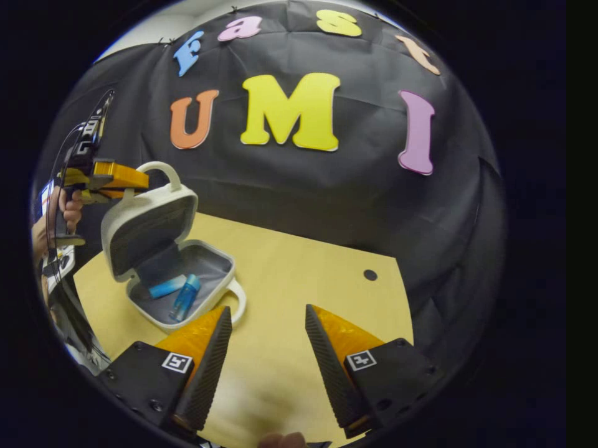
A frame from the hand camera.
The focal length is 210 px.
Query: Which of these is closer to the viewer: point (138, 354) or point (99, 320)?
Result: The nearer one is point (138, 354).
Query: Which of these is closer to the viewer: point (333, 102) or point (251, 290)?
Result: The nearer one is point (251, 290).
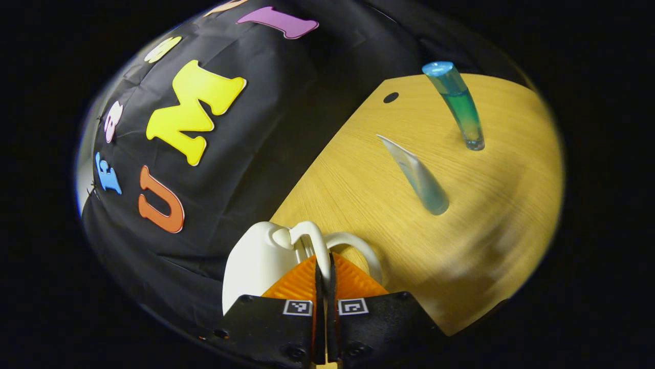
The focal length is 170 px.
Query: Which of these is closer to the viewer: point (231, 192) or point (306, 277)?
Result: The nearer one is point (306, 277).
Query: Which of these is closer to the viewer: point (283, 75) or point (239, 183)?
Result: The nearer one is point (283, 75).
